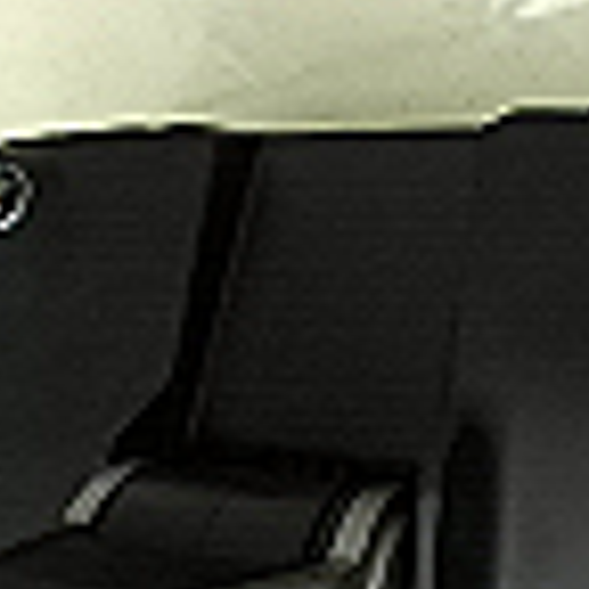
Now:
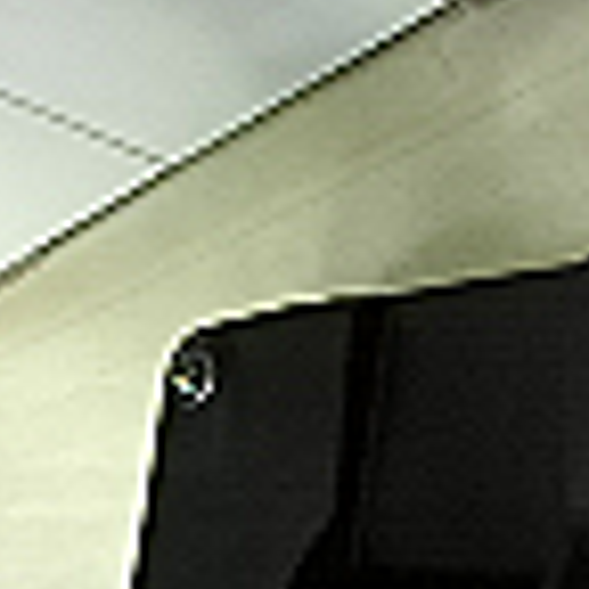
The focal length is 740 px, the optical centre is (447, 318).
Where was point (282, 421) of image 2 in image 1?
[113, 262]
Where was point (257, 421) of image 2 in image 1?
[81, 259]
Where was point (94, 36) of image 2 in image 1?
out of view
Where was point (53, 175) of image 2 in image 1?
out of view
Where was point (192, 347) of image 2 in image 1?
out of view
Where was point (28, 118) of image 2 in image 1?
out of view
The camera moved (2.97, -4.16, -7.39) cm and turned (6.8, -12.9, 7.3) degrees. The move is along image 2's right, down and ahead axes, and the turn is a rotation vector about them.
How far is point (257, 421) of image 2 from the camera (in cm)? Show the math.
Same point in image 1: (81, 259)
Lens distortion: small
Corrected for the turn = (81, 259) rotated by (-6.8, 12.9, -7.3) degrees = (271, 381)
Disparity in y = 381 - 421 = -40 px
Pixels from centre = 381 - 318 = 63 px
Depth = (focal length * move down - pixels from centre * move ahead) / disparity = (740 * (-4.16) - 63 * (-7.39)) / (-40) = (-3078.4 - (-465.57)) / (-40) = -2612.83 / (-40) = 65.3 cm
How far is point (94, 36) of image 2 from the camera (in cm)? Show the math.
Same point in image 1: out of view, so can't triangulate
Depth ≈ 79.9 cm
